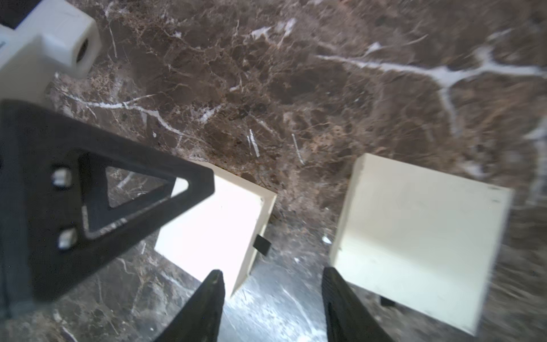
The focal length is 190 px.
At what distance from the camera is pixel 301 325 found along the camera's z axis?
16.8 cm

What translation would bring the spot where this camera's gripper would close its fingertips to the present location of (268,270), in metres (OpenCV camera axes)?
(-0.005, 0.036, 0.082)

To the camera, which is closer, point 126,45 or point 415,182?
point 415,182

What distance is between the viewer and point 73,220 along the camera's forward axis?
0.246 feet

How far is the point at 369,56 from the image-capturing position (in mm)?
161

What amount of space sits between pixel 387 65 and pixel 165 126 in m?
0.223

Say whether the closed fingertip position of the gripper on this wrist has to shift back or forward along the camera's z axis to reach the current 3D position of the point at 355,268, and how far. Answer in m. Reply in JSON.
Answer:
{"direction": "forward", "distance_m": 0.029}

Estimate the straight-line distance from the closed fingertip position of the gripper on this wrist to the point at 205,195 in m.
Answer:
0.058

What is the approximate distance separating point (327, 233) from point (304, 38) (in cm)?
16.4

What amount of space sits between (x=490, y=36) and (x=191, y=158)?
26.7 cm

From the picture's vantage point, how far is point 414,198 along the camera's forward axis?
0.387 feet

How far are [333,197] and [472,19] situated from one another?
0.536ft

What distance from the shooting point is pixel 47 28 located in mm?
102

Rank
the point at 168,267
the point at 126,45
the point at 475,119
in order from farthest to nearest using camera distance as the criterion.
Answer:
the point at 126,45 → the point at 168,267 → the point at 475,119

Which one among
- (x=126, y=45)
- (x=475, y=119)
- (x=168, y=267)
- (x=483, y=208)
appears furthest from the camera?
(x=126, y=45)

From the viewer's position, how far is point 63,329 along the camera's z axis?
24.1cm

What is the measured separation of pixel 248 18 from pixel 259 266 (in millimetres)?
225

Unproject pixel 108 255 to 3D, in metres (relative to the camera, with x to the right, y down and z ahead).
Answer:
(-0.068, 0.033, 0.079)

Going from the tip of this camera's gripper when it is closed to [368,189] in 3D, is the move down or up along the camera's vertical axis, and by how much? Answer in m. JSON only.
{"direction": "up", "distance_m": 0.039}

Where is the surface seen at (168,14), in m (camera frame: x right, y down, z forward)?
(-0.118, -0.165, 0.216)

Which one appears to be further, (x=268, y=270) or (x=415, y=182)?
(x=268, y=270)

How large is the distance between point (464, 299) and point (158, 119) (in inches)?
11.33

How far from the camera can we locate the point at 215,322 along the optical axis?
8.4 centimetres

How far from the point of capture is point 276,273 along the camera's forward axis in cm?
17.5

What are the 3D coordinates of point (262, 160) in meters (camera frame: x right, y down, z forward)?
(-0.010, -0.008, 0.182)

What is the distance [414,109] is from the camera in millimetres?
152

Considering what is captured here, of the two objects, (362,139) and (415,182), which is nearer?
(415,182)
